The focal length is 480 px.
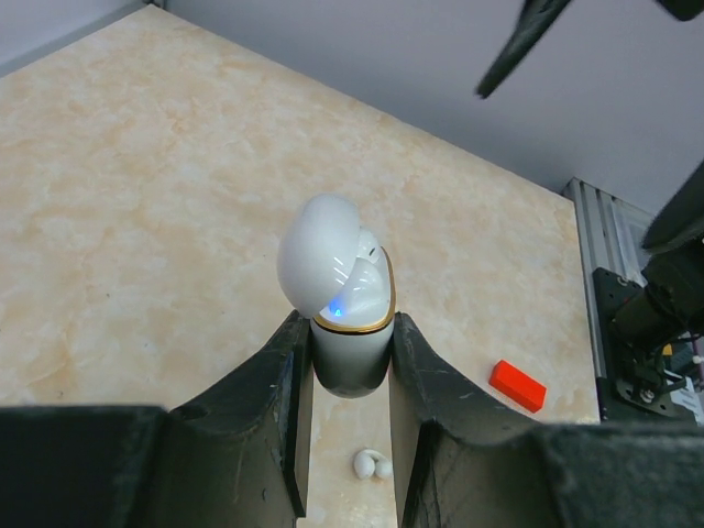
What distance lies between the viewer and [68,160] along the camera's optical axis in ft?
1.496

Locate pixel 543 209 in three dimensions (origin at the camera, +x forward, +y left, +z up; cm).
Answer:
(68.8, -27.8, 7.9)

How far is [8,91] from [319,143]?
34.0 cm

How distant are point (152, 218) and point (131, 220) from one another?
0.060 ft

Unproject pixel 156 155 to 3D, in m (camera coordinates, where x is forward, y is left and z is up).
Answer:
(0.499, 0.206, 0.114)

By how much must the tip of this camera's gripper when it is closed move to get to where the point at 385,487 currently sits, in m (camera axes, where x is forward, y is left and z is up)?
(0.205, -0.026, -0.148)

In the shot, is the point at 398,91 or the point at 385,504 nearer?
the point at 385,504

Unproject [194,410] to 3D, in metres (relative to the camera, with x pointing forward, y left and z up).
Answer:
(0.074, 0.025, -0.023)

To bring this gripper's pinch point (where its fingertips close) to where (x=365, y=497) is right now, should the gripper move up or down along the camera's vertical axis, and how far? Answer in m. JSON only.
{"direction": "down", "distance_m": 0.151}

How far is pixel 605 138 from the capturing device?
725mm

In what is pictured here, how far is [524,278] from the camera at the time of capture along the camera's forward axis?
0.572 meters

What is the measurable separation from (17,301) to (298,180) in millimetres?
301

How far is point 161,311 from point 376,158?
357 mm

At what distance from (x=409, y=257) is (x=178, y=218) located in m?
0.244

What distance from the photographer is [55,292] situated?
1.201 ft

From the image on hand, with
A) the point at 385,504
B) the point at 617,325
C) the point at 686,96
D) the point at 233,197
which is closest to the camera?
the point at 385,504

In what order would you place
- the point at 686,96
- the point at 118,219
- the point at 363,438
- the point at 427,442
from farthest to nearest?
the point at 686,96, the point at 118,219, the point at 363,438, the point at 427,442

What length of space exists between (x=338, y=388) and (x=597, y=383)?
465 mm

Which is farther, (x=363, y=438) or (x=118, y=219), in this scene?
(x=118, y=219)

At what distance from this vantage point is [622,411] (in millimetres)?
480

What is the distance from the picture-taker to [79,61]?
1.829ft

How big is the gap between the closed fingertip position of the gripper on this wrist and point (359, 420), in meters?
0.257

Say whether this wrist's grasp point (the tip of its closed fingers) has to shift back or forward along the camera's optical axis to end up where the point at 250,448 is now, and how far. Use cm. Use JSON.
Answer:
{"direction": "back", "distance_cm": 9.4}

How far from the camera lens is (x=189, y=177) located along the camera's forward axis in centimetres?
49.4

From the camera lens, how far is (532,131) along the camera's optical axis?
748 mm

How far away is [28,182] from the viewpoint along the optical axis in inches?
16.66

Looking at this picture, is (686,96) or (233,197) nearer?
(233,197)
